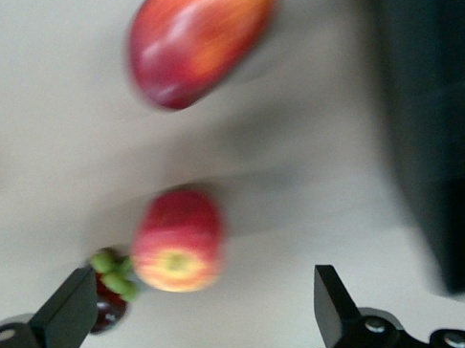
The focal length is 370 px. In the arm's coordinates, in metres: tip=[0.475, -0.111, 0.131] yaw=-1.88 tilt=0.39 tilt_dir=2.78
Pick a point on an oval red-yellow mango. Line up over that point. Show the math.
Oval red-yellow mango: at (204, 10)
Spot straight below the gripper: (219, 134)
Gap right in the picture ≈ -0.003 m
Gap up in the picture ≈ 0.101 m
Picture right, in the arm's axes = (cos(yaw), sin(yaw)) = (cos(-1.88), sin(-1.88)) = (-0.304, -0.953)
Picture up, in the arm's axes = (-sin(yaw), cos(yaw)) = (0.953, -0.304)
Move = gap right × picture right + gap up × picture up = -0.003 × (-0.304, -0.953) + 0.101 × (0.953, -0.304) = (0.097, -0.028) m
Target = tip + move = (0.475, -0.111) + (0.097, -0.028) = (0.572, -0.139) m
Distance to move = √(0.097² + (-0.028)²) = 0.101 m
Lined up already (within 0.02 m)? 0.101 ≥ 0.02, so no
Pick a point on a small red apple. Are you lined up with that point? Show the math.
Small red apple: at (177, 240)
Spot straight below the gripper: (219, 134)
Gap right in the picture ≈ -0.028 m
Gap up in the picture ≈ -0.051 m
Picture right, in the arm's axes = (cos(yaw), sin(yaw)) = (cos(-1.88), sin(-1.88)) = (-0.304, -0.953)
Picture up, in the arm's axes = (-sin(yaw), cos(yaw)) = (0.953, -0.304)
Move = gap right × picture right + gap up × picture up = -0.028 × (-0.304, -0.953) + (-0.051) × (0.953, -0.304) = (-0.040, 0.042) m
Target = tip + move = (0.475, -0.111) + (-0.040, 0.042) = (0.435, -0.069) m
Distance to move = √((-0.040)² + 0.042²) = 0.058 m
Lined up (within 0.02 m)? 0.058 ≥ 0.02, so no
